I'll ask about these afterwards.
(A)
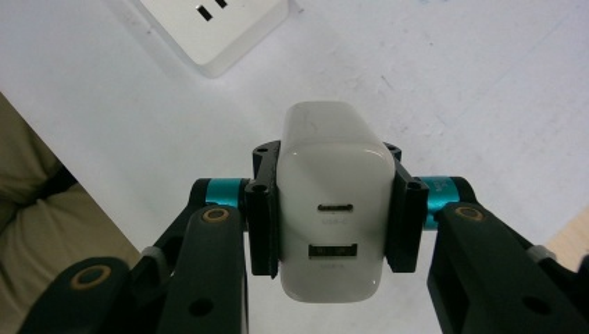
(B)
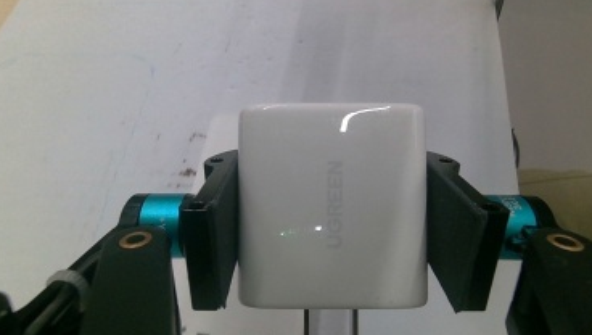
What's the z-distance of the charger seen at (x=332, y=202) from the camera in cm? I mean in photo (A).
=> Approximately 8.6 centimetres.
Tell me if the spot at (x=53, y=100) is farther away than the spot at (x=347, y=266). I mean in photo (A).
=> yes
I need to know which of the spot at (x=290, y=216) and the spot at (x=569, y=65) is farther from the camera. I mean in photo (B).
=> The spot at (x=569, y=65), I'd say.
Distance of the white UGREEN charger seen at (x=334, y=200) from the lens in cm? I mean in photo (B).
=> Roughly 8.2 centimetres from the viewpoint.
